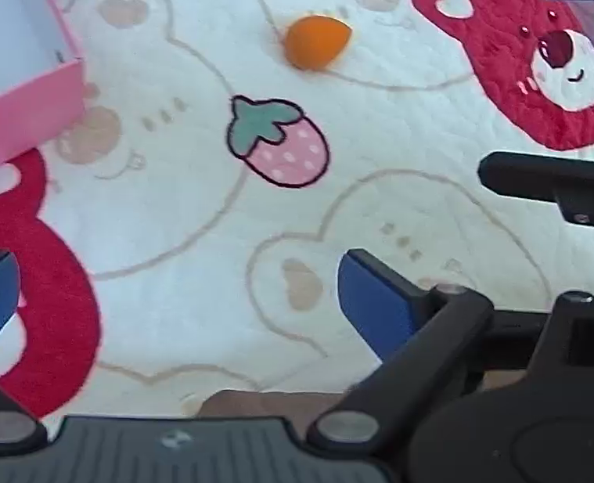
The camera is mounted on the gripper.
### Figure out whether point x=455, y=62 or point x=9, y=333 is nearer the camera.
point x=9, y=333

### Farther one, point x=187, y=359 or point x=354, y=6?
point x=354, y=6

### Not the pixel distance, the real one: how far is point x=383, y=44 from point x=187, y=359, in meters?
0.285 m

### Is the distance from the camera to point x=374, y=30 smaller than the distance from the camera to point x=6, y=218?
no

